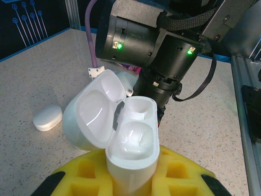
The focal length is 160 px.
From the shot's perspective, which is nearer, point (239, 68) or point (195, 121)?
point (195, 121)

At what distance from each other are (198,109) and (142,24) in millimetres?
297

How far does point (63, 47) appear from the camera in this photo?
601mm

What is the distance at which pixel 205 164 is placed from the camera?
286 millimetres

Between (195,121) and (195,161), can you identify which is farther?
(195,121)

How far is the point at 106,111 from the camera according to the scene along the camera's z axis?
0.230 ft

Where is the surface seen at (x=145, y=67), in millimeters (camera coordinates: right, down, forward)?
(18, -36, 189)

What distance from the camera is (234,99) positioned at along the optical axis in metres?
0.42

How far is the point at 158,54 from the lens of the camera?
18.6cm

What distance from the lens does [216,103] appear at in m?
0.41

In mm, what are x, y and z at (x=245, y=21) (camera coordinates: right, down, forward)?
(397, -261, 542)

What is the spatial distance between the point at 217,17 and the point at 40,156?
330mm

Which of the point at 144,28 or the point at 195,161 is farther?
the point at 195,161

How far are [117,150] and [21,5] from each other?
2.322 feet

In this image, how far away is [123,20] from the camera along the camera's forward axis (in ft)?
0.49

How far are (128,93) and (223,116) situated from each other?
0.859 ft

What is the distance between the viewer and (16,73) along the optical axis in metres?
0.46
